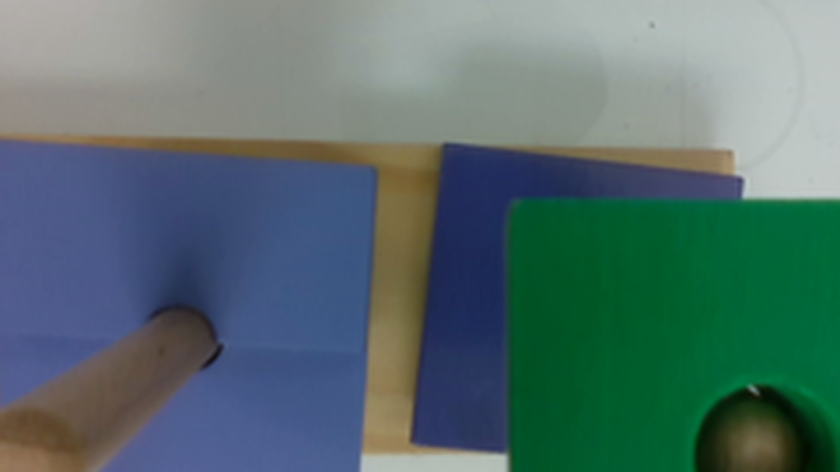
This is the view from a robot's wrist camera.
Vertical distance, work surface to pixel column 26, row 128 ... 0 millimetres.
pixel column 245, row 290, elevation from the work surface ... 88 millimetres.
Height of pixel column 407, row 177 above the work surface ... 18 millimetres.
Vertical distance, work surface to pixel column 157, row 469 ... 79 millimetres.
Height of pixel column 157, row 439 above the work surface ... 79 millimetres.
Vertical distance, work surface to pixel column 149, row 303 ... 89 millimetres.
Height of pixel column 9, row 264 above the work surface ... 88 millimetres.
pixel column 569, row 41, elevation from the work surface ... 0 millimetres.
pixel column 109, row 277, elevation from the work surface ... 89 millimetres.
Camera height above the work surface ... 308 millimetres.
